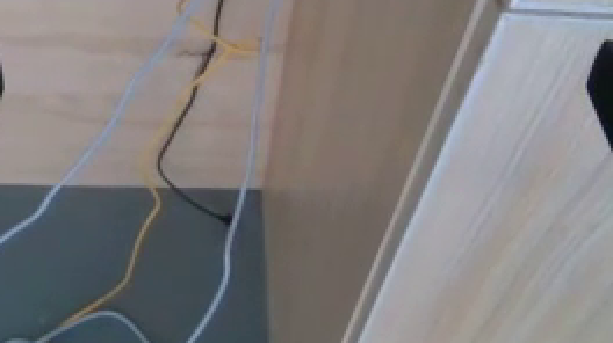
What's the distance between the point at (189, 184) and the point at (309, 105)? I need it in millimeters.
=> The Euclidean distance from the point at (189, 184) to the point at (309, 105) measures 454 millimetres.
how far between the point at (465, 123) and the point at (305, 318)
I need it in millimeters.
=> In the real scene, the point at (465, 123) and the point at (305, 318) are separated by 420 millimetres, point to point.
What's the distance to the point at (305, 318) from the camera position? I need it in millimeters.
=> Along the camera's viewing axis, the point at (305, 318) is 788 millimetres out.
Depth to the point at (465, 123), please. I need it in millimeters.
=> From the viewpoint of this photo, the point at (465, 123) is 416 millimetres away.
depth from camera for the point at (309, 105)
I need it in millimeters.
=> The point at (309, 105) lies at roughly 779 millimetres from the camera.
